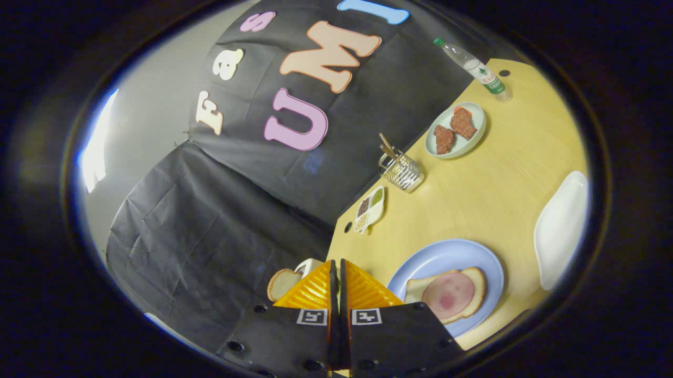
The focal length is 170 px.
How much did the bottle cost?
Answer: Can't tell from the photo
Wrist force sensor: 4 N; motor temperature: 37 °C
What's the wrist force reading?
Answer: The wrist force sensor reads 4 N.
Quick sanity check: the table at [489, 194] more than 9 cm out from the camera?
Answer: yes
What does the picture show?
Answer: A fisheye view from a gripper shows a light wooden table with plates of food and a bottle, beside a dark cloth with colourful letters on it.
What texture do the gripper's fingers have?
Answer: Ridged
